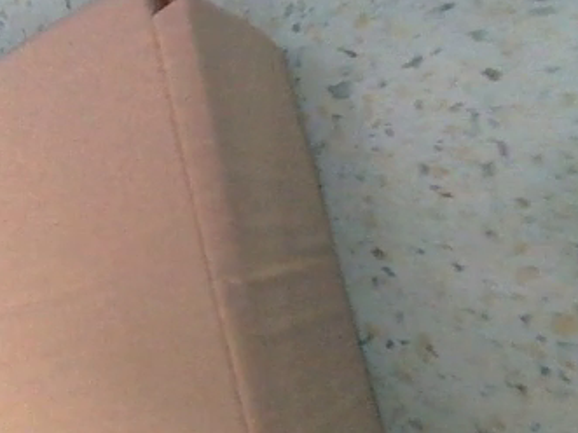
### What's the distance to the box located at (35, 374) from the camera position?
11.6 cm.

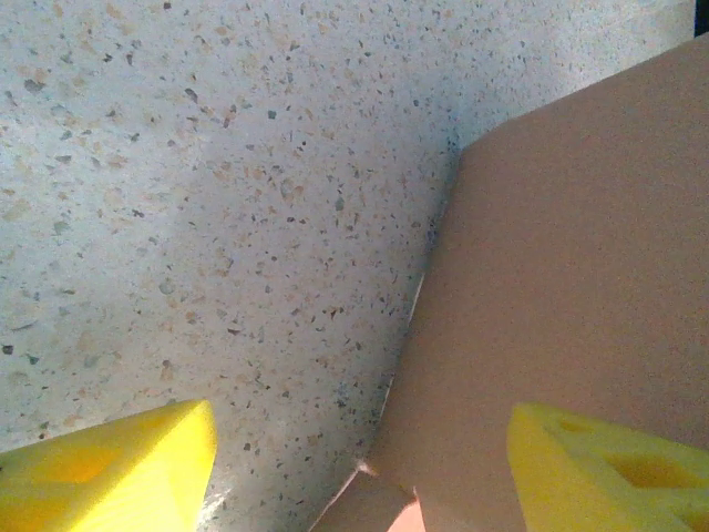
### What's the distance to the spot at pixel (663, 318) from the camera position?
10.6 cm.

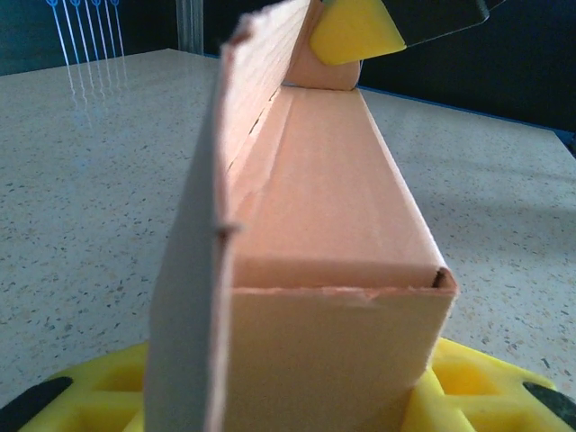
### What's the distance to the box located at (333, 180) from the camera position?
7.4 cm.

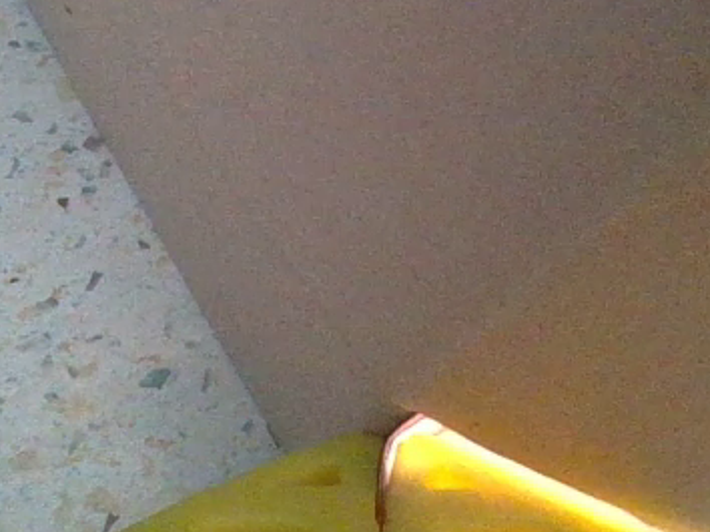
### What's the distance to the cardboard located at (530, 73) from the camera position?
5.3 cm.

